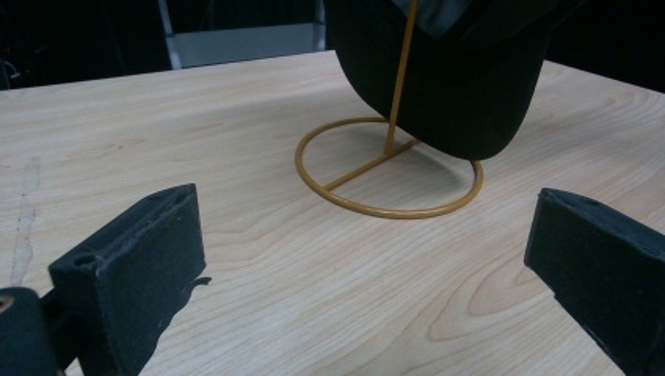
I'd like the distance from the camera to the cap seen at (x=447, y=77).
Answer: It's roughly 0.234 meters from the lens.
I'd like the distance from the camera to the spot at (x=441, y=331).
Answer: It's roughly 0.169 meters from the lens.
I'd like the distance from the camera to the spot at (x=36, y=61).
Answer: It's roughly 1.558 meters from the lens.
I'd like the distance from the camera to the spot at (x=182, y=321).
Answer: It's roughly 0.169 meters from the lens.
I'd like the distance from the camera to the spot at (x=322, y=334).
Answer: It's roughly 0.166 meters from the lens.
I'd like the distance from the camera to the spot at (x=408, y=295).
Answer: It's roughly 0.187 meters from the lens.
